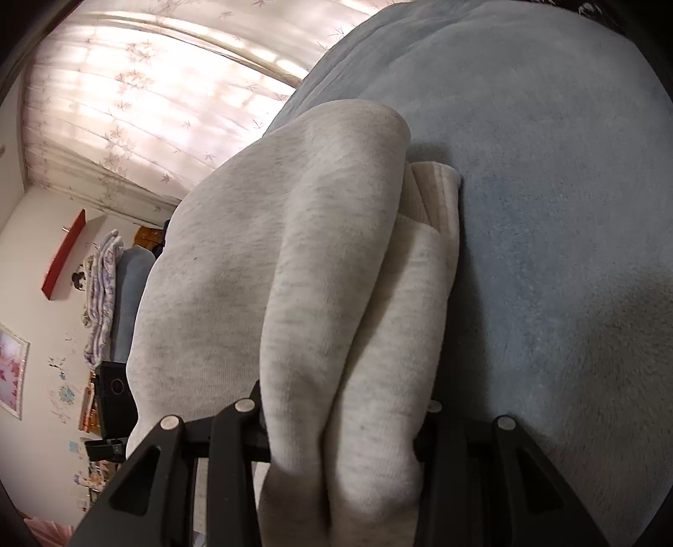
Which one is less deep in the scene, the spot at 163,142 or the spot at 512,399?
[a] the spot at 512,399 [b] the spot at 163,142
[a] the spot at 512,399
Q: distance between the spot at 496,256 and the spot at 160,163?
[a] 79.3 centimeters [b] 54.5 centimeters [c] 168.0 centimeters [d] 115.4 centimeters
[c] 168.0 centimeters
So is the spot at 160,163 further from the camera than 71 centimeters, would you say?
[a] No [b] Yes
[b] Yes
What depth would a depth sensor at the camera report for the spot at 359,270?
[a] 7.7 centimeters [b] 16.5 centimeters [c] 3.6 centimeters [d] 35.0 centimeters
[a] 7.7 centimeters
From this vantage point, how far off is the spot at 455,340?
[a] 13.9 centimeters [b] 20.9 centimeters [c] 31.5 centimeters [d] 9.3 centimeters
[d] 9.3 centimeters
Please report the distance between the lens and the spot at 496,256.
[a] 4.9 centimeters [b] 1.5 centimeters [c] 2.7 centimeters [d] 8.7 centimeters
[d] 8.7 centimeters
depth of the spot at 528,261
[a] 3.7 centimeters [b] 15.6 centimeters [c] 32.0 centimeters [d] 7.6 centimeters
[d] 7.6 centimeters
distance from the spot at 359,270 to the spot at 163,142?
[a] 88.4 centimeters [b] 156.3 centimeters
[b] 156.3 centimeters
